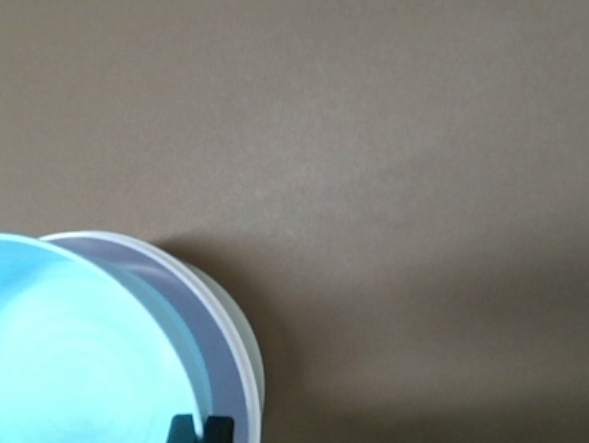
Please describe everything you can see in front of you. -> A light blue, bowl-like container sits with a paler, purplish-white round piece in the lower left, partly cut off by the frame. Two dark gripper tips show at the bottom edge. The rest of the view is a plain brown surface with soft shadows.
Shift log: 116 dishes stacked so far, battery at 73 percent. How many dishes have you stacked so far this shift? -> 116 dishes
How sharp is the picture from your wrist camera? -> Slightly soft and grainy
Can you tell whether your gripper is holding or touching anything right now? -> My dark fingertips overlap the rim area of the round dishware, but I can't tell for sure whether they're touching it.
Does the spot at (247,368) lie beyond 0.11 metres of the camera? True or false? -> True
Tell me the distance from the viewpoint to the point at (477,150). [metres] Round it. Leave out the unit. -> 0.21
